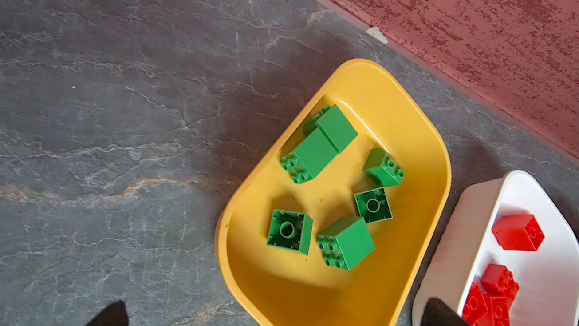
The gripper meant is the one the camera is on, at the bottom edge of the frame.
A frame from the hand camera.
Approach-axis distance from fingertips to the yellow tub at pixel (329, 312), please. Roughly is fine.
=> ~124 millimeters
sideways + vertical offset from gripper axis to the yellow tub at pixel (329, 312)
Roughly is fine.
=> 54 millimeters to the right, 168 millimeters down
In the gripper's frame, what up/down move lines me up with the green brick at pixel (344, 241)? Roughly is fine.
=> 109 millimeters down
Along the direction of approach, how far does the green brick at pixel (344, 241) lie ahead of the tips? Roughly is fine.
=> ~147 millimeters
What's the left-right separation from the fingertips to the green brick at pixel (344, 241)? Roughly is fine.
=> 67 millimeters to the right
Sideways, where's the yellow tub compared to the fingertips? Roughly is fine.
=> 54 millimeters to the right
